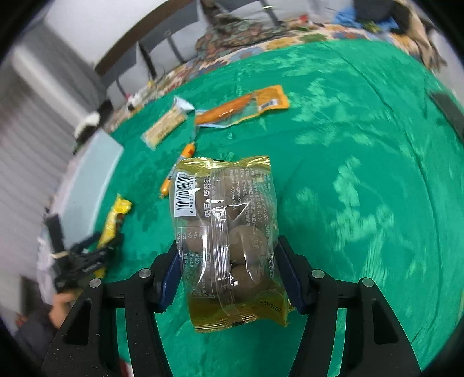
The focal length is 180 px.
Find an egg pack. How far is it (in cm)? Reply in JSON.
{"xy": [226, 232], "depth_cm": 9.3}
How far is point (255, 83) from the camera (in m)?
0.31
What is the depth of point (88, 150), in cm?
36.1
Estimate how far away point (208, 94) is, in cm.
37.1
